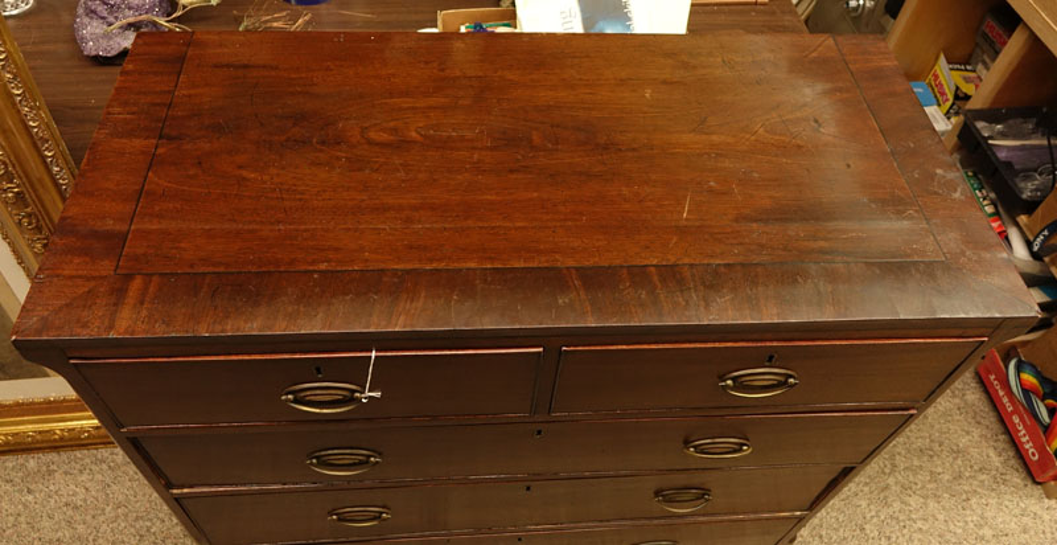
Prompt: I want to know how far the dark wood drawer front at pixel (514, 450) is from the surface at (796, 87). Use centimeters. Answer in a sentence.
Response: distance from the dark wood drawer front at pixel (514, 450) to the surface at (796, 87) is roughly 56 cm

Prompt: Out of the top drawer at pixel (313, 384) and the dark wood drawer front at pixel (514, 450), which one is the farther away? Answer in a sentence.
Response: Between the dark wood drawer front at pixel (514, 450) and the top drawer at pixel (313, 384), the one that lies farther from the camera is the dark wood drawer front.

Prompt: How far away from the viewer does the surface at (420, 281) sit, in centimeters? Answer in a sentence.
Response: In this image, the depth of the surface at (420, 281) is roughly 109 cm.

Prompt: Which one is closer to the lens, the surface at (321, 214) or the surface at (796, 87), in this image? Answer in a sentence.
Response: Between the surface at (796, 87) and the surface at (321, 214), the nearer to the camera turns out to be the surface at (321, 214).

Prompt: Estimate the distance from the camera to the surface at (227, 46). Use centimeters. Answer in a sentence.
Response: The camera is separated from the surface at (227, 46) by 128 cm.

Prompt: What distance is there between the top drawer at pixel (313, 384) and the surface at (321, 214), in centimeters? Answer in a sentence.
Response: Measured point to point, the top drawer at pixel (313, 384) and the surface at (321, 214) are 18 cm apart.

